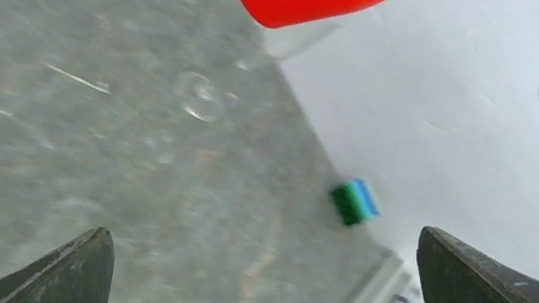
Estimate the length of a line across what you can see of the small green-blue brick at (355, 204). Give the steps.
Physical size: about 6.3 cm
Opposite edges: (345, 184), (363, 221)
Size in pixels = sqrt((363 - 345)^2 + (221 - 184)^2) = 41 px
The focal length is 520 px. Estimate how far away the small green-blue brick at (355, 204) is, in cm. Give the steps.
Depth = focal length * physical size / size in pixels = 520 * 6.3 / 41 = 79.9 cm
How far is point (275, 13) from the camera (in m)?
0.268
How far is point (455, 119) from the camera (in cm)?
75.1
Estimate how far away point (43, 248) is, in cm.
43.5
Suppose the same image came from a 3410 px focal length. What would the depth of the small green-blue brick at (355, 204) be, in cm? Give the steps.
Depth = focal length * physical size / size in pixels = 3410 * 6.3 / 41 = 524.0 cm
